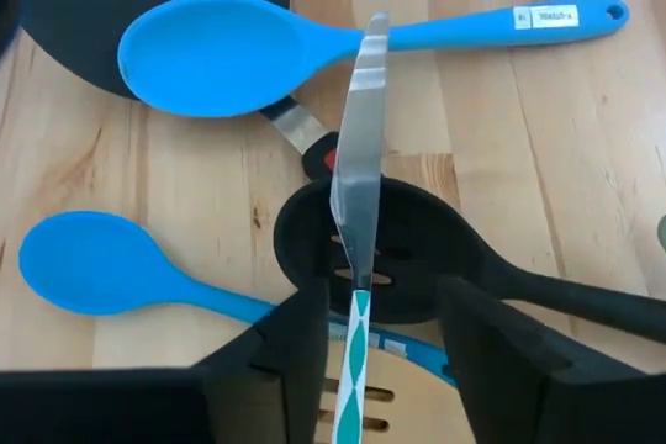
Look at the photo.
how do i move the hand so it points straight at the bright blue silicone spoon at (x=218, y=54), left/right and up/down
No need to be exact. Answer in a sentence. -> It needs 0.07 m left and 0.07 m up.
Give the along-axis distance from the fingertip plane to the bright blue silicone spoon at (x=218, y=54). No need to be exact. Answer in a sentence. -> I'd say 0.11 m.
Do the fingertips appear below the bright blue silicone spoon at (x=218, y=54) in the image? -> Yes.
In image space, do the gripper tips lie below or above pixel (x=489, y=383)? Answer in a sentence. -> In the camera image, the gripper tips are above pixel (x=489, y=383).
